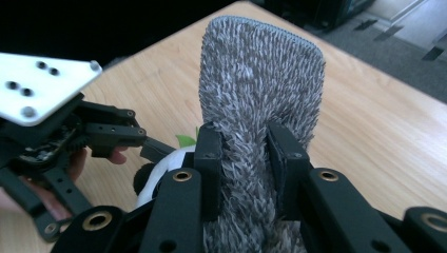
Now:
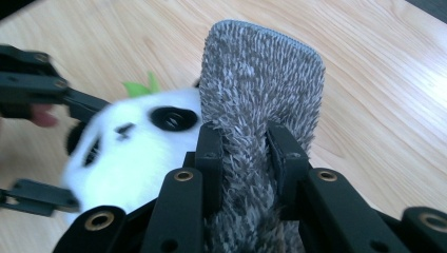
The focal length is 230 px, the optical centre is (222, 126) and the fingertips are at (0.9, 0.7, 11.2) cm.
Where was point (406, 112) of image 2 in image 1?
[401, 160]
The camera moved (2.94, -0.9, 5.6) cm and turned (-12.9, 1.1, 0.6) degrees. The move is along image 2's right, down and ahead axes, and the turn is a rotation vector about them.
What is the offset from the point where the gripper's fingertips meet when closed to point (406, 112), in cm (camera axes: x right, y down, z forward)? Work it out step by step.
Match in image 1: (401, 160)
Lens distortion: small
Corrected for the turn = (401, 160) rotated by (12.9, -1.1, -0.6) degrees = (393, 106)
Parallax in x = 393 - 406 = -13 px
Pixels from centre = 393 - 222 = 171 px
Depth = (focal length * move right - pixels from centre * move ahead) / parallax = (230 * 2.94 - 171 * 5.6) / (-13) = (676.2 - 957.6) / (-13) = -281.4 / (-13) = 21.6 cm
Right of the camera = (x - centre x) * depth / focal length = (406 - 222) * 21.6 / 230 = 17.3 cm
Down from the camera = (y - centre y) * depth / focal length = (112 - 126) * 21.6 / 230 = -1.3 cm
From the fingertips = (right, down, depth) - fingertips = (17.3, -1.3, 21.6) - (0.9, 0.7, 11.2) = (16.4, -2.0, 10.4) cm
Between the fingers? no
